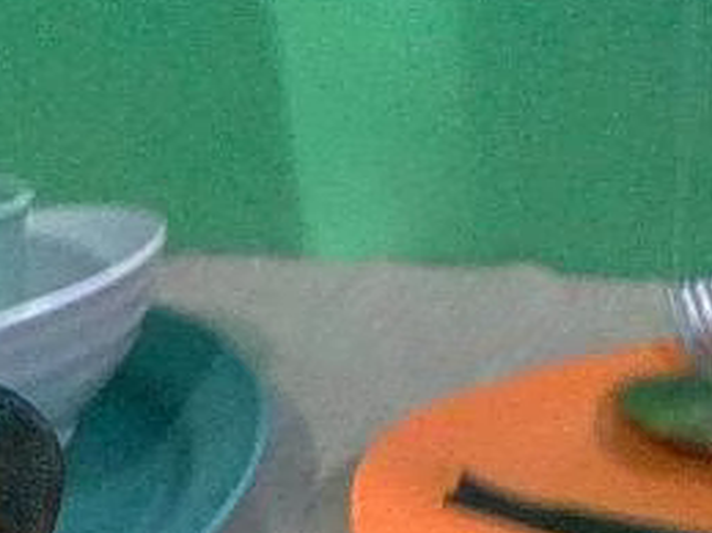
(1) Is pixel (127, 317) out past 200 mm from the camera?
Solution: yes
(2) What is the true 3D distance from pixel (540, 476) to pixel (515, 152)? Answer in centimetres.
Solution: about 17.3 cm
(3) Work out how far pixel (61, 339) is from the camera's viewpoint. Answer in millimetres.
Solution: about 312 mm
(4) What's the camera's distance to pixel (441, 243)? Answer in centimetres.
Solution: about 50.0 cm
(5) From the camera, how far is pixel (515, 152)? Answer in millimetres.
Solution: about 472 mm
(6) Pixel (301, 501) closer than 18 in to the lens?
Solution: yes
